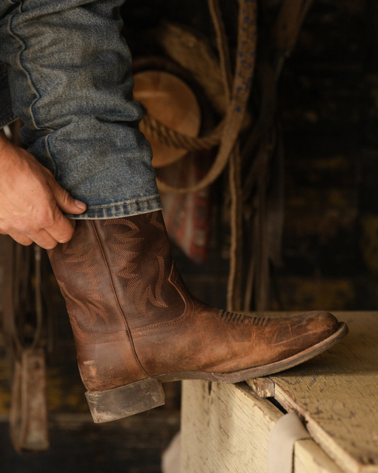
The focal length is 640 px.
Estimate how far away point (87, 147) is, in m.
0.716
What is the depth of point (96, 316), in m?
0.775
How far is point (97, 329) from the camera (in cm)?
77.8
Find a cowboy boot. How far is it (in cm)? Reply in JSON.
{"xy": [162, 320], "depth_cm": 78.1}
